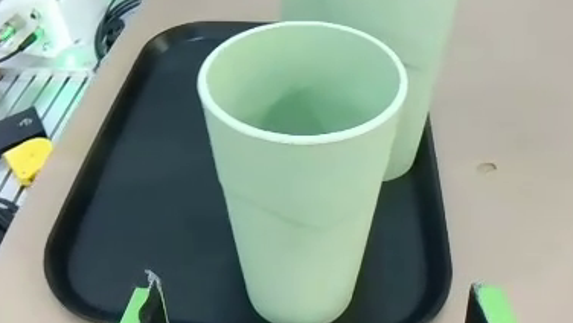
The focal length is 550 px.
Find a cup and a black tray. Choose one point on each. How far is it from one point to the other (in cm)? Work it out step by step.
Cup: pixel (300, 98), depth ~ 28.1 cm
Black tray: pixel (145, 207), depth ~ 37.6 cm
Difference in the image plane ~ 12.9 cm
Depth difference = 37.6 - 28.1 = 9.5 cm
Total distance = sqrt(difference in the image plane**2 + depth difference**2) = sqrt(12.9**2 + 9.5**2) = 16.0 cm
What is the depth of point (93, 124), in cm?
44.4
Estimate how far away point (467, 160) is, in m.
0.422
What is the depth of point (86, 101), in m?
0.471
